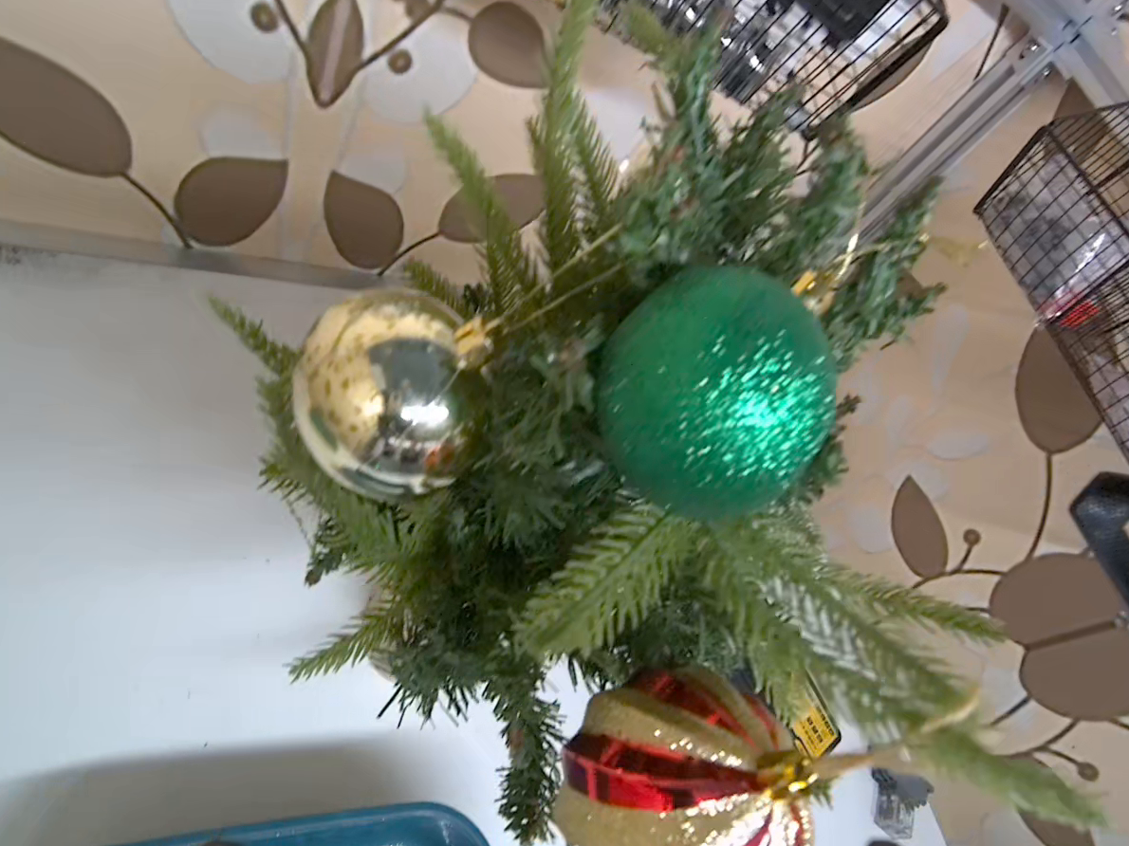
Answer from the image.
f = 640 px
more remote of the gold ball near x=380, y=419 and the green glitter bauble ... gold ball
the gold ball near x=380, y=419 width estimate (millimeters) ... 44
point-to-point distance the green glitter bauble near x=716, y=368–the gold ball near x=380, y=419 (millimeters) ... 85
